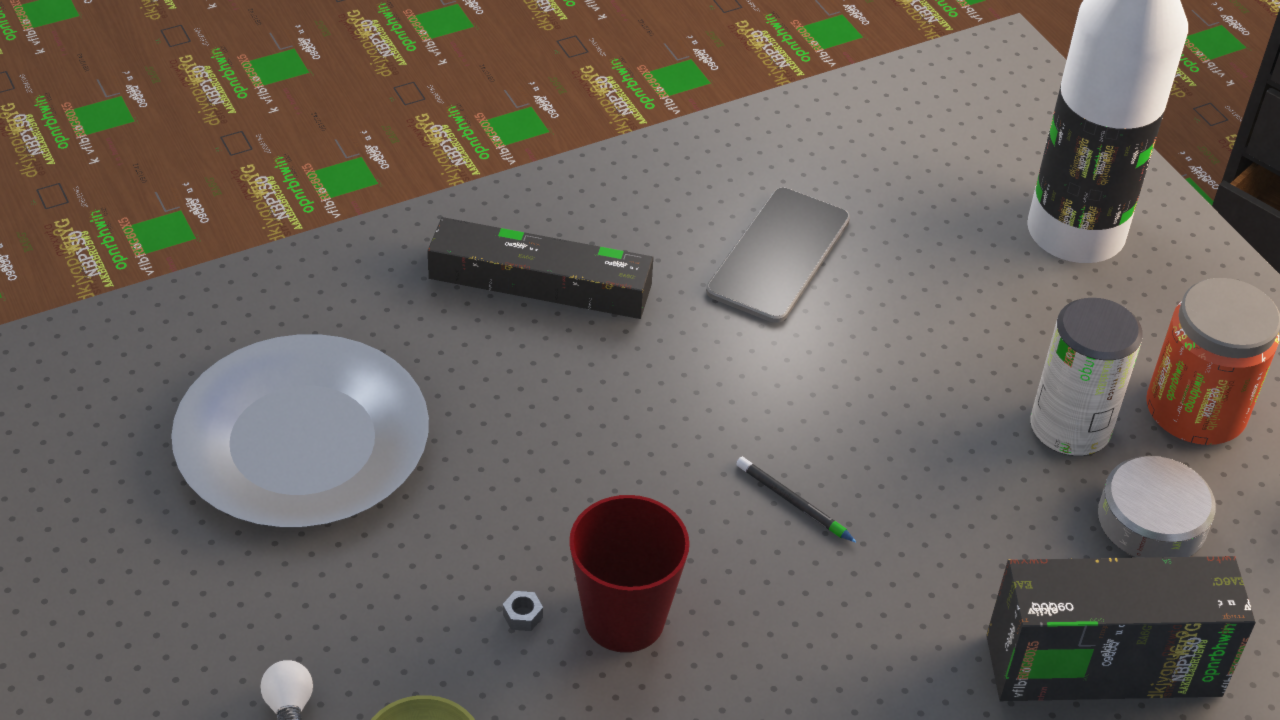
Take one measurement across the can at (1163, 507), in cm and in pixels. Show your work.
Actual size ≈ 8.8 cm
Endpoints: (1098, 507), (1215, 507)
Size in pixels = 1215 − 1098 = 117 px
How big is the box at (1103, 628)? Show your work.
Actual size ≈ 18.5 cm
Endpoints: (988, 630), (1253, 626)
Size in pixels = √((1253 − 988)² + (630 − 626)²) = 265 px
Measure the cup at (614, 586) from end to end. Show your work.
Actual size ≈ 11.2 cm
Endpoints: (596, 642), (644, 497)
Size in pixels = √((644 − 596)² + (642 − 497)²) = 153 px
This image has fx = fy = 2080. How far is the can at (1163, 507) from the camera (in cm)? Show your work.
Depth = focal length × actual size ÷ size in pixels = 2080 × 8.8 ÷ 117 = 156.4 cm
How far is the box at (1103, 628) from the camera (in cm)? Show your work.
Depth = focal length × actual size ÷ size in pixels = 2080 × 18.5 ÷ 265 = 145.2 cm
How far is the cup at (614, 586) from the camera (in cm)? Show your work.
Depth = focal length × actual size ÷ size in pixels = 2080 × 11.2 ÷ 153 = 152.3 cm
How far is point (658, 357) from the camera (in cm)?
172.4
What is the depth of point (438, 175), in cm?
310.1
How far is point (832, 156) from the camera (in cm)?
190.4
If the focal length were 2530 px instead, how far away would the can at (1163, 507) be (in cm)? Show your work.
Depth = focal length × actual size ÷ size in pixels = 2530 × 8.8 ÷ 117 = 190.3 cm
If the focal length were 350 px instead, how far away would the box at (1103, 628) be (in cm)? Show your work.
Depth = focal length × actual size ÷ size in pixels = 350 × 18.5 ÷ 265 = 24.4 cm
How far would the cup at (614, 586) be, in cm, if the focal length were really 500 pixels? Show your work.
Depth = focal length × actual size ÷ size in pixels = 500 × 11.2 ÷ 153 = 36.6 cm
